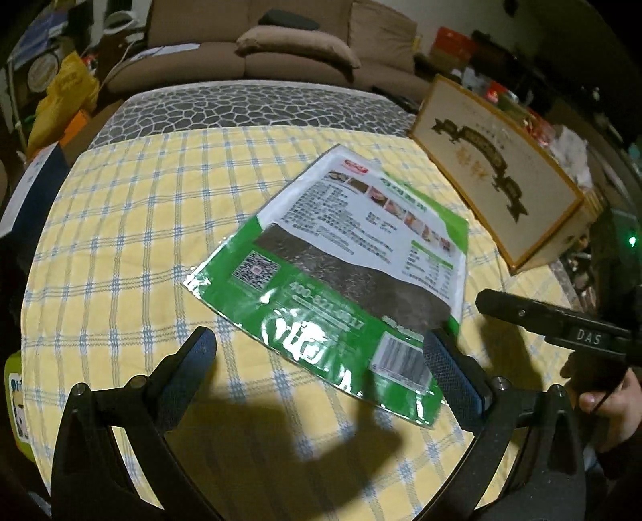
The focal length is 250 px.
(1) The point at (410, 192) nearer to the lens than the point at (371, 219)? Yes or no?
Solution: No.
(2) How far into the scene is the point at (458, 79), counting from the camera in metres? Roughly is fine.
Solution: Estimated at 1.16 m.
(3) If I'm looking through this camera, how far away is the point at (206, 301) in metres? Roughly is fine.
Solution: 0.16 m from the camera.
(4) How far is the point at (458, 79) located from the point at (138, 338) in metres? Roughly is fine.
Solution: Just about 1.97 m.
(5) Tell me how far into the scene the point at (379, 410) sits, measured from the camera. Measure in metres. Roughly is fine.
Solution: 0.14 m, roughly.
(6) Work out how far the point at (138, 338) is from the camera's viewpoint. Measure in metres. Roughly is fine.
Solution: It's about 0.13 m away.
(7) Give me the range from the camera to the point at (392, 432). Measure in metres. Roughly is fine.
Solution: Close to 0.13 m.
